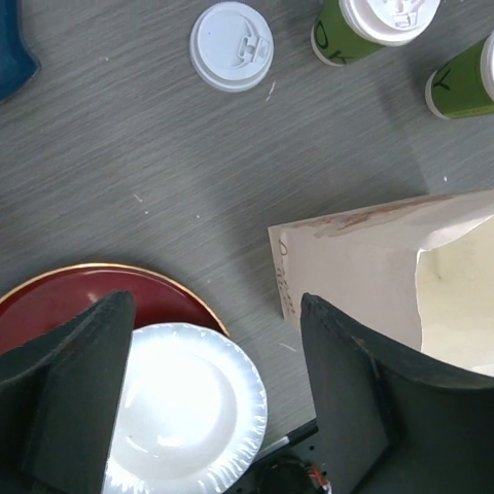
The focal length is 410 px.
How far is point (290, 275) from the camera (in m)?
0.401
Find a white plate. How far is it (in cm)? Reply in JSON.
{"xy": [192, 409], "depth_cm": 44.7}
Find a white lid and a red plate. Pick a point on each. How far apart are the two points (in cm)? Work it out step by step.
White lid: at (231, 43), depth: about 41.5 cm
Red plate: at (50, 298), depth: about 42.1 cm
Difference in the image plane: about 32.5 cm
Depth difference = 42.1 - 41.5 = 0.6 cm
Straight-line distance = sqrt(difference in the image plane^2 + depth difference^2) = sqrt(32.5^2 + 0.6^2) = 32.5 cm
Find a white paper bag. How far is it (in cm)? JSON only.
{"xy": [446, 273], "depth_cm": 49.2}
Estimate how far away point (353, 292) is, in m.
0.270
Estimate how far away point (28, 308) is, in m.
0.418
